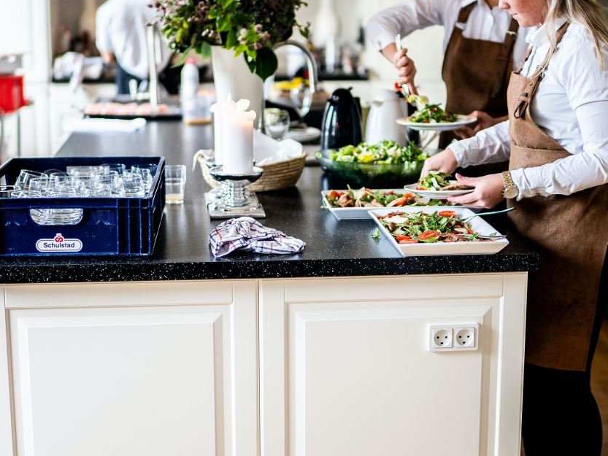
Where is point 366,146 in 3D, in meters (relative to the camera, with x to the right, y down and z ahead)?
(0.18, -0.23, 2.99)

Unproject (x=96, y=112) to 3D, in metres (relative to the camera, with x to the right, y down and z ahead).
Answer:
(-0.88, -0.49, 4.55)

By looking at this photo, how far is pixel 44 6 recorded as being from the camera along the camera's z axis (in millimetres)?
7251

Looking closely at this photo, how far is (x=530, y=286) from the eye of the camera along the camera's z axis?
2.58 metres

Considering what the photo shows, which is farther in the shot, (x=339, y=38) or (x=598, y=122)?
(x=339, y=38)

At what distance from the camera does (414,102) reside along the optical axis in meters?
3.25

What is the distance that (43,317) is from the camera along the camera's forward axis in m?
2.32

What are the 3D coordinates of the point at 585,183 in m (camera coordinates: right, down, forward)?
(0.63, -0.10, 2.37)

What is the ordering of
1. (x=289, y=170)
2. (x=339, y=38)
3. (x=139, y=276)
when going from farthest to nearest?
1. (x=339, y=38)
2. (x=289, y=170)
3. (x=139, y=276)

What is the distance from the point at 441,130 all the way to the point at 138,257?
1.25 m

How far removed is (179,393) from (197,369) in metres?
0.07

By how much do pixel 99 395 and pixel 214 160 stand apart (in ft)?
3.06

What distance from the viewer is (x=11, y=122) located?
751 centimetres

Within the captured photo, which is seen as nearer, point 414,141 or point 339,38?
point 414,141

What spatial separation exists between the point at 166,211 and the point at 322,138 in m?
0.72

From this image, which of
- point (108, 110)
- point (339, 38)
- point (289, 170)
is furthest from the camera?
point (339, 38)

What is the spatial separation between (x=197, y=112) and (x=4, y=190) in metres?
2.03

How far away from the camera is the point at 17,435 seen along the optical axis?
2.39 meters

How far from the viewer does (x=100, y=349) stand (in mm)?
2349

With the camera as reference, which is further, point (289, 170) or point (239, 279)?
point (289, 170)

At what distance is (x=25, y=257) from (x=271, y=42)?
1682 mm

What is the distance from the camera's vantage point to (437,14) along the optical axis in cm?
363

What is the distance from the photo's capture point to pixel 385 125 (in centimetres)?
327
